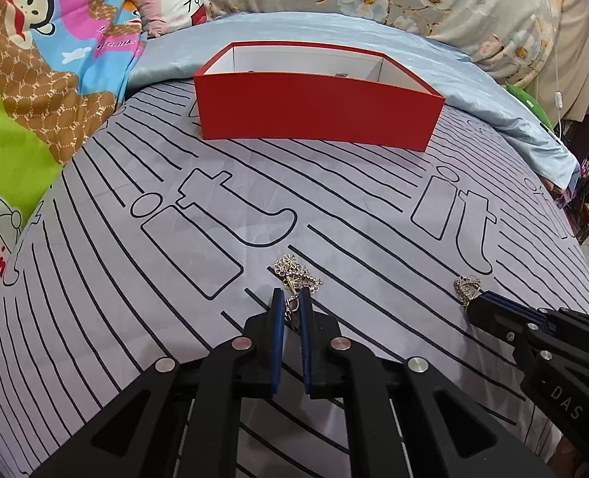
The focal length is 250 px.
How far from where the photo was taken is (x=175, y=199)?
163 mm

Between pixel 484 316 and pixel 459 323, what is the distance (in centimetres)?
1.8

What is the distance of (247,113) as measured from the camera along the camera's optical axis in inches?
7.56

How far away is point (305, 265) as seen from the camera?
14.2 cm

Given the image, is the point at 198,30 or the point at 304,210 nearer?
the point at 304,210

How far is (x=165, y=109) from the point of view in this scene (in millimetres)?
252

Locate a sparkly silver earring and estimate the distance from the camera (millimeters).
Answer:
(296, 271), 139 millimeters

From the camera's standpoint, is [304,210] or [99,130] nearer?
[304,210]

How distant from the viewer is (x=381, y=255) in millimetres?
149

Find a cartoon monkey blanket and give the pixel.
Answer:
(18, 100)

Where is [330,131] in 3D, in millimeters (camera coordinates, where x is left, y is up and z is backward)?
(-33, 97, -211)

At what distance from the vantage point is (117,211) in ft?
0.502

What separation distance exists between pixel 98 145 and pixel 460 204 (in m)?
0.377

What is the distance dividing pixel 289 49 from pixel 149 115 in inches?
8.26

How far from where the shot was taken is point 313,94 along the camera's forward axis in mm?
179

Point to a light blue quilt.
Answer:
(331, 31)

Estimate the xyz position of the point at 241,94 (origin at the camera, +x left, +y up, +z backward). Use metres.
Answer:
(0.043, 0.117, -0.176)

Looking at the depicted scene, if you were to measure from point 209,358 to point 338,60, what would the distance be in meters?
0.381

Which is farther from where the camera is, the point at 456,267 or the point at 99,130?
the point at 99,130

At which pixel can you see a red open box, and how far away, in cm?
(315,106), 18.9 cm

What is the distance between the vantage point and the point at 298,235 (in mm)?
153
